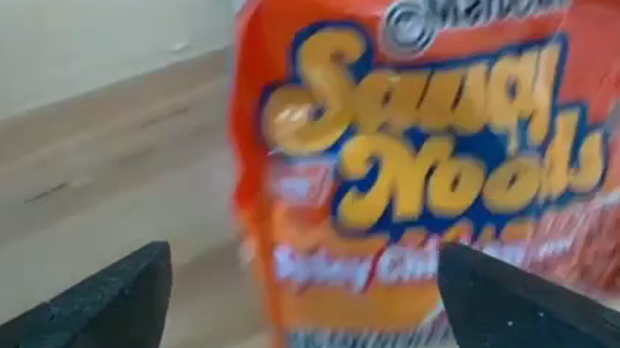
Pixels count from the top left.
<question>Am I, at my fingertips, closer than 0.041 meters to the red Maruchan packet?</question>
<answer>No</answer>
